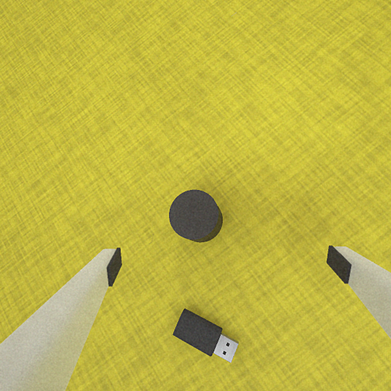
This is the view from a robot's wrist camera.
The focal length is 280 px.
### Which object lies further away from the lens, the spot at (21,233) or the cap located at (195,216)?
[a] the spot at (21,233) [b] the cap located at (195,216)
a

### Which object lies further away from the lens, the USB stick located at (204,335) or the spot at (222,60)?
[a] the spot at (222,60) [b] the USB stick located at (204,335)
a

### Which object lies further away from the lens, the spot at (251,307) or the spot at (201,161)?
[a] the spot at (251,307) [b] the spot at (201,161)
b

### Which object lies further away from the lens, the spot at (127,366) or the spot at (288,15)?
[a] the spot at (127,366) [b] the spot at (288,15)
b

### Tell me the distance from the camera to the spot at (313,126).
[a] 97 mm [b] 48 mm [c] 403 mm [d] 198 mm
d

